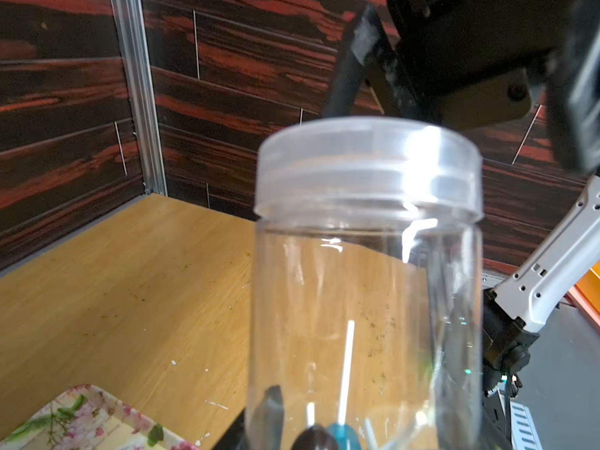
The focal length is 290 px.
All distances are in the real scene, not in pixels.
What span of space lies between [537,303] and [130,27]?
2.685ft

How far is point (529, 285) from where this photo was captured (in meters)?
0.315

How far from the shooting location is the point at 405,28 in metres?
0.126

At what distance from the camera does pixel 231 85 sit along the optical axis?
2.106 ft

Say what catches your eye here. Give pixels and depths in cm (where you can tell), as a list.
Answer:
- clear plastic jar (366,296)
- clear screw lid (368,168)
- floral tray (80,438): 34.1 cm

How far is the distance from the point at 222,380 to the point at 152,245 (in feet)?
1.037

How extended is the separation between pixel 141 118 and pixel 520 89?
0.758 metres

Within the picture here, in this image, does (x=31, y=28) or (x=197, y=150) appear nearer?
(x=31, y=28)

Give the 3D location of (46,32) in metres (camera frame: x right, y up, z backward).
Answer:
(-0.376, 0.274, -0.532)

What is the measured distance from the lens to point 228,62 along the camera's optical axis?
622 mm

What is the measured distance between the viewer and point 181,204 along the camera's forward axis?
745 millimetres

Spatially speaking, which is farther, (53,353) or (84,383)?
(53,353)

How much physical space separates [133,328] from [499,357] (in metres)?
0.513

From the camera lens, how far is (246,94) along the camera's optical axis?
641 millimetres

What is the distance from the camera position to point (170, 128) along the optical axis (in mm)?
731

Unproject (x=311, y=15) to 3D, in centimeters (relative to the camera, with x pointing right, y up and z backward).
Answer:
(2.7, 35.6, -53.9)

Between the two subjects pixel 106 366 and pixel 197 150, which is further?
pixel 197 150

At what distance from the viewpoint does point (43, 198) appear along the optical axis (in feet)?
1.914
